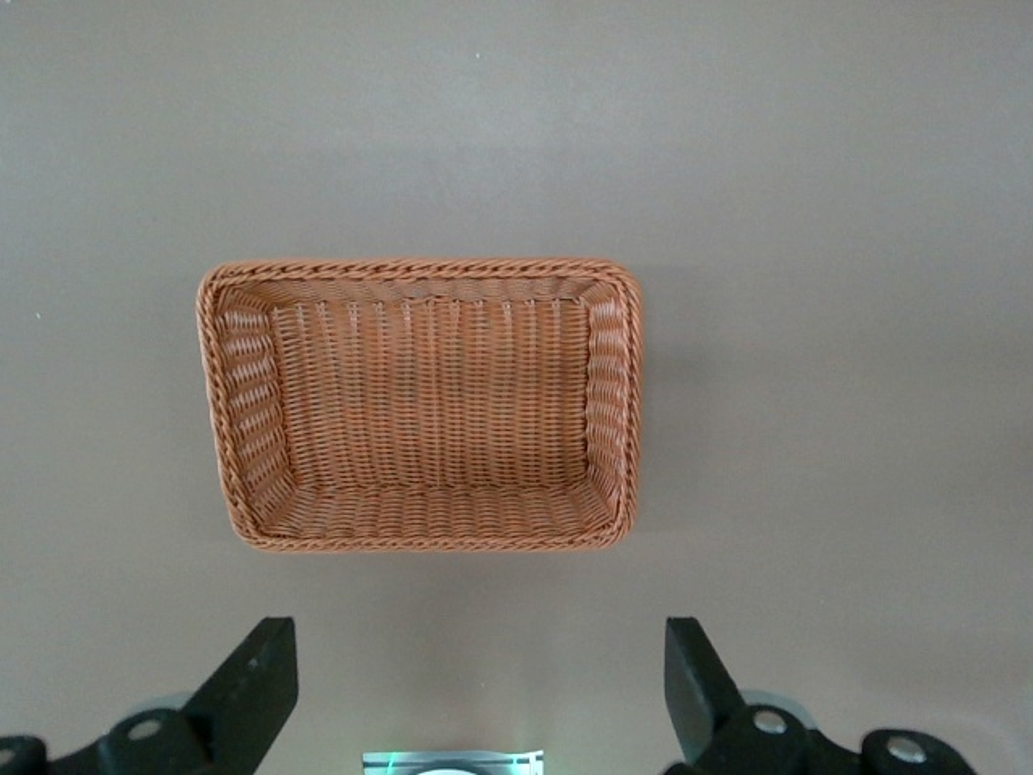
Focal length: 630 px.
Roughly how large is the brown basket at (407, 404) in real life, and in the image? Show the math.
Real size ≈ 34.0 cm
Edges: (212, 406), (639, 403)
Size in the image = sqrt((639 - 212)^2 + (406 - 403)^2) = 427 px
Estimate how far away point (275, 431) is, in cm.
55.4
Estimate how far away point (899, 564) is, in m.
0.611
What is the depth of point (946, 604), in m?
0.623
